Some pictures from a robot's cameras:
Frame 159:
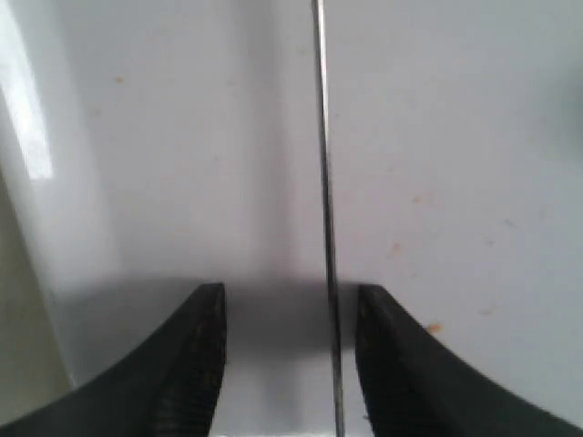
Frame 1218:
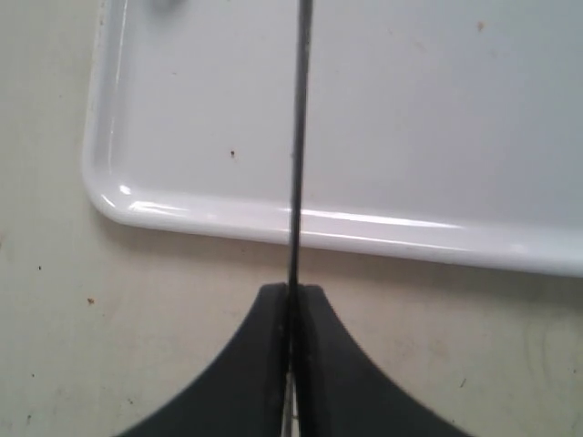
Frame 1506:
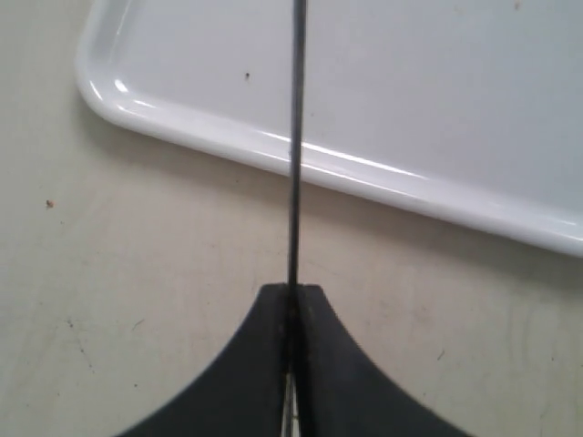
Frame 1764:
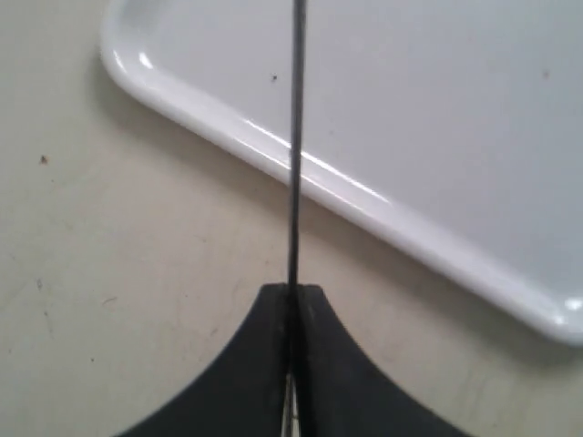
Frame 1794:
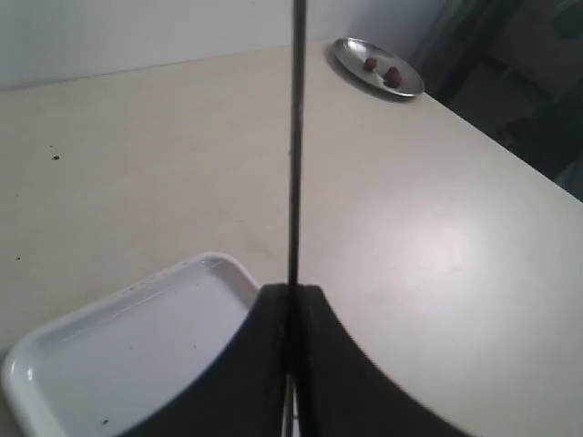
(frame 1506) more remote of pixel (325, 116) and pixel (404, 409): Pixel (325, 116)
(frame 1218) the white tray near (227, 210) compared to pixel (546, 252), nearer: Pixel (546, 252)
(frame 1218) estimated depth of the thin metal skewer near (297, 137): 210 millimetres
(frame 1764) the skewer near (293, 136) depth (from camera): 198 millimetres
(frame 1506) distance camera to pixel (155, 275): 196 millimetres
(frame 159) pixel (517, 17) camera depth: 97 millimetres
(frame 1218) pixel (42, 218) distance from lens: 241 millimetres
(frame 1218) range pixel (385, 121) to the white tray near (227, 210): 85 millimetres
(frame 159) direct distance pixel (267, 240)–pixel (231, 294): 20 millimetres
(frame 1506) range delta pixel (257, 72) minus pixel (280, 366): 124 millimetres
